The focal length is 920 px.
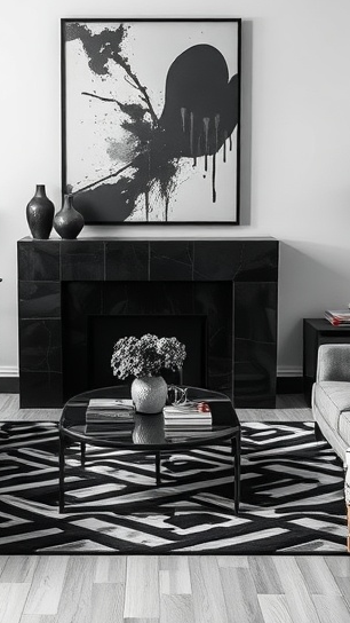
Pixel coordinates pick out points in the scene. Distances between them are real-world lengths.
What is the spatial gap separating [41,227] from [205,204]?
1.08m

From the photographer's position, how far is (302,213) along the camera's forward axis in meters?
6.03

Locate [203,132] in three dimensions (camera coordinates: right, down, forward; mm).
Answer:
(181, -1153, 5893)

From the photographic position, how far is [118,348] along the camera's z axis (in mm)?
4093

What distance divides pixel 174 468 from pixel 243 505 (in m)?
0.60

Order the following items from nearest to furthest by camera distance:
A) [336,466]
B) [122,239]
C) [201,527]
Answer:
[201,527], [336,466], [122,239]

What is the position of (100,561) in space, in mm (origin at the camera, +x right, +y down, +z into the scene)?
(-279, 924, 3459)

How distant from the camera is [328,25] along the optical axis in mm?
5874

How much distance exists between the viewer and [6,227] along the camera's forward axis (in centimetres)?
597

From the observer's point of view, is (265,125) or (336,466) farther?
(265,125)

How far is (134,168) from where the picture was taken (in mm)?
5896

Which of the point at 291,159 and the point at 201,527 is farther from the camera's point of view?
the point at 291,159

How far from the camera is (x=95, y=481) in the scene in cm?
437

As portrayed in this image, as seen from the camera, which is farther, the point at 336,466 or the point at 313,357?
the point at 313,357

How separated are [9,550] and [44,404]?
7.34ft

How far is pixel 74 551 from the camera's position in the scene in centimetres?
353

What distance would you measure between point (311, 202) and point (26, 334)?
2.03 meters

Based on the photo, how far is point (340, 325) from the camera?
5709 millimetres

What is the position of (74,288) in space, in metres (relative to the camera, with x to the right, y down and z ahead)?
(-0.62, -0.15, 5.73)

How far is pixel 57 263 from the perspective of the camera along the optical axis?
5.60 metres

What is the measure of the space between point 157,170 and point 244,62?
2.92 feet

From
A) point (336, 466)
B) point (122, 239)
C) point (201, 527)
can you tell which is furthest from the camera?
point (122, 239)

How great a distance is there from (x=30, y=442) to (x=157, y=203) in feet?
5.96
